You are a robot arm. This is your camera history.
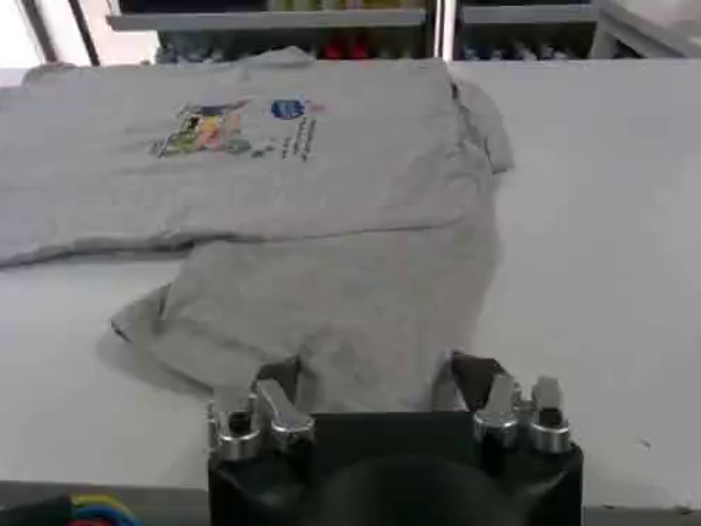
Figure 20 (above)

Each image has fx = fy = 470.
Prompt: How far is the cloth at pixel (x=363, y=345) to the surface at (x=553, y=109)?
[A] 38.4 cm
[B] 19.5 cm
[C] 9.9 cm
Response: A

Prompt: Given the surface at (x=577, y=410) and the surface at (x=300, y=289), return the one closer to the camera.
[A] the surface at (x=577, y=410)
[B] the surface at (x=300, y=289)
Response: A

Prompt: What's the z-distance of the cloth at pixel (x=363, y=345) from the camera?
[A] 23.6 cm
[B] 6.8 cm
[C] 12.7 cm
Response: A

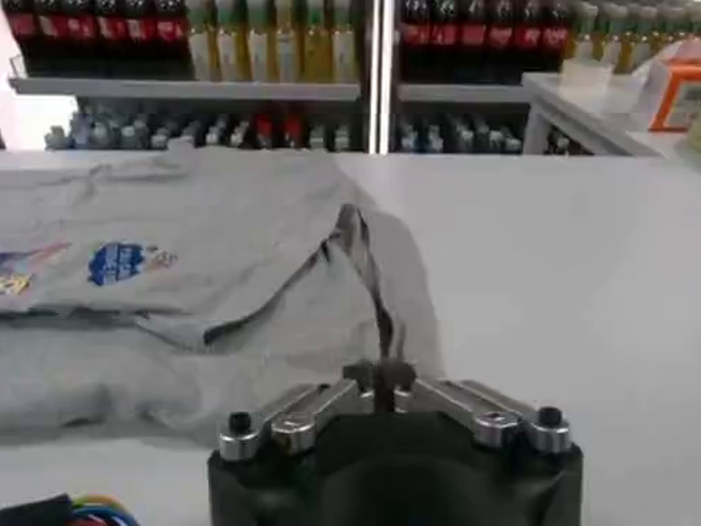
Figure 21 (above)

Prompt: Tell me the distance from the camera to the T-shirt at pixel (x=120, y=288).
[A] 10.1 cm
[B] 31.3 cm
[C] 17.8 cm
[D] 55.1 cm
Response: B

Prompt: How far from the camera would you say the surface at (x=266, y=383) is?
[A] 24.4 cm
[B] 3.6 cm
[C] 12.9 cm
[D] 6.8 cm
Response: A

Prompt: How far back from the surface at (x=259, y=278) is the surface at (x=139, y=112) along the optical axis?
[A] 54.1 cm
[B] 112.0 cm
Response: B

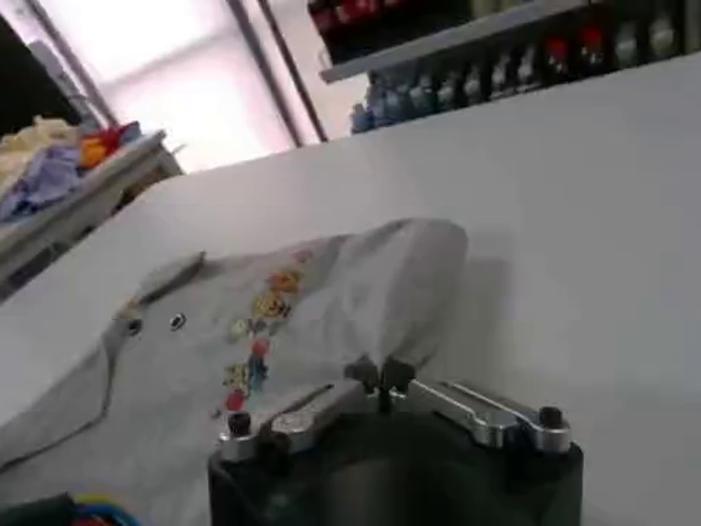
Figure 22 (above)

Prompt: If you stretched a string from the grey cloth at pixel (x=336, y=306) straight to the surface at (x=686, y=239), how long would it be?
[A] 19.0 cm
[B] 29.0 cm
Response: A

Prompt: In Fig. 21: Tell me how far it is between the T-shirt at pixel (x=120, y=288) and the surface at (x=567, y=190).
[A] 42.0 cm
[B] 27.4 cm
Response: A

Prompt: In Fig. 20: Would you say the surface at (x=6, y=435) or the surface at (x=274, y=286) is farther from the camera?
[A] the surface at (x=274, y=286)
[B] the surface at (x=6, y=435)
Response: A

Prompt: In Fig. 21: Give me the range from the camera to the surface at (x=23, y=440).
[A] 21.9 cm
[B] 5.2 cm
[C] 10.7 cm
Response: A

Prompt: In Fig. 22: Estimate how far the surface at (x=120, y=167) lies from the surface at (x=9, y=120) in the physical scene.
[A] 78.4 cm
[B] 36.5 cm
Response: B

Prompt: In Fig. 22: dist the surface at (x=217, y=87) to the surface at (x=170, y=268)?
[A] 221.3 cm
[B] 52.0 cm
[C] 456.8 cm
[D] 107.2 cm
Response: A

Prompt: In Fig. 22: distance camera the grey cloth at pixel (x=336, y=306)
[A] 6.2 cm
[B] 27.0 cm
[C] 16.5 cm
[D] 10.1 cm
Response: B

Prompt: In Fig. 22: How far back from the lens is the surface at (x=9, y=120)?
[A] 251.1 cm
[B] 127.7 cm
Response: B

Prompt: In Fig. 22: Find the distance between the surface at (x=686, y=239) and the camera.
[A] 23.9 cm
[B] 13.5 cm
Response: A

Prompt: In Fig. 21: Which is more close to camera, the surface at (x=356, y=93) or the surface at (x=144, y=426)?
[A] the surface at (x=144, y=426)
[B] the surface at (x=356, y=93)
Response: A

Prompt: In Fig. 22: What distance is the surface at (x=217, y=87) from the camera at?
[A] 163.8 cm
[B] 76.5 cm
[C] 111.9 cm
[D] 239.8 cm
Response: D

